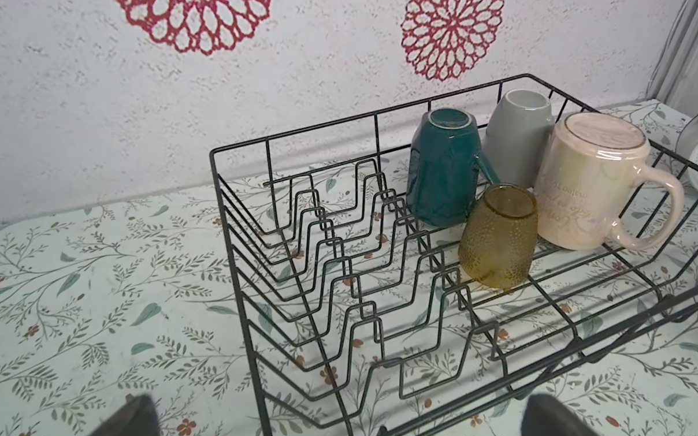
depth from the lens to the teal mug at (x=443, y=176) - 41.8 centimeters
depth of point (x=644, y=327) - 37.1 centimeters
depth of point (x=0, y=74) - 44.4 centimeters
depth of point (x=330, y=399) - 34.4 centimeters
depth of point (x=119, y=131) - 51.9 centimeters
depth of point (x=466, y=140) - 39.6 centimeters
